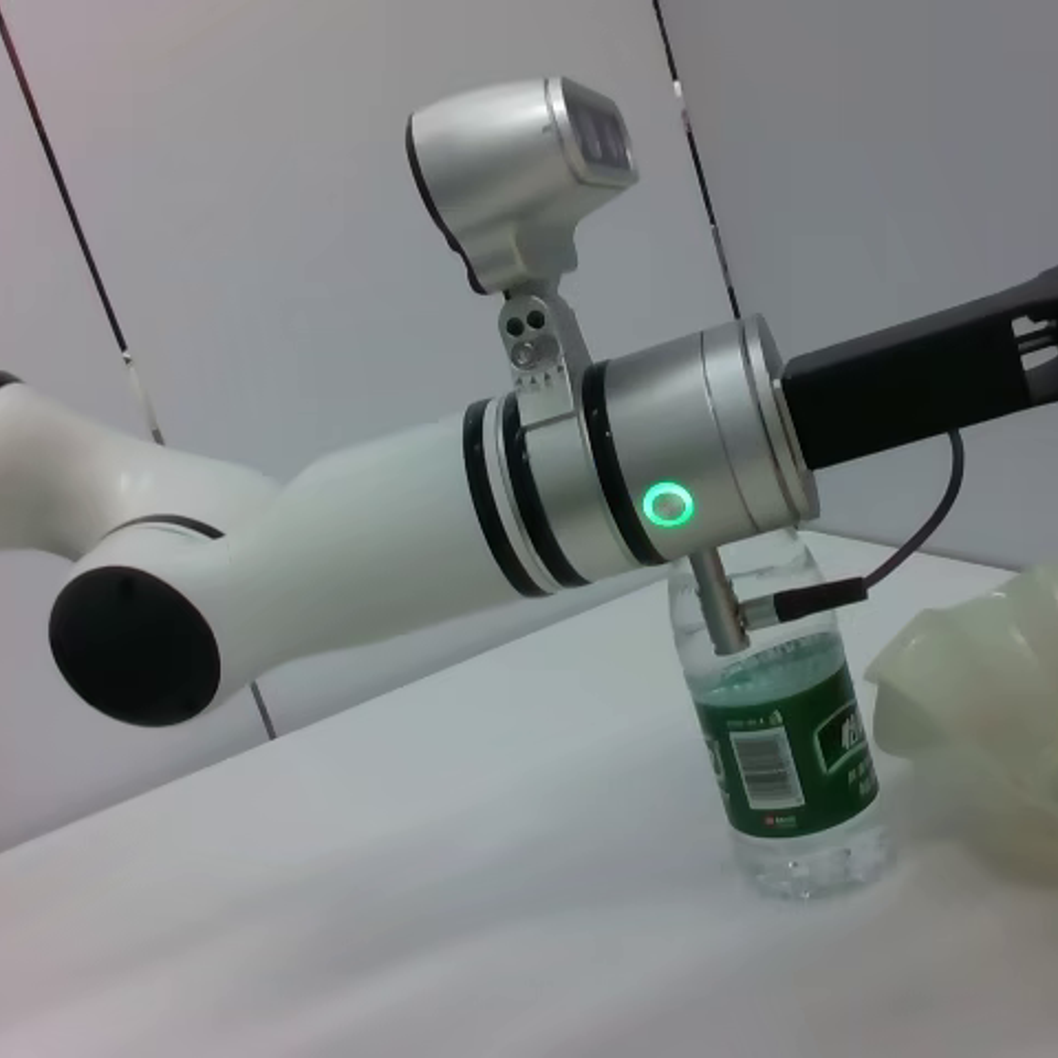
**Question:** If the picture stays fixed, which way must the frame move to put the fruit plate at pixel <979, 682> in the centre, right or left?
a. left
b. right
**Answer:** b

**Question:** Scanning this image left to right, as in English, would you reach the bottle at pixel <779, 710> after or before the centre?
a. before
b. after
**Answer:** b

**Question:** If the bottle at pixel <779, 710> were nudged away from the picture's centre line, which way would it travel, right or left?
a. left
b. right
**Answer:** b

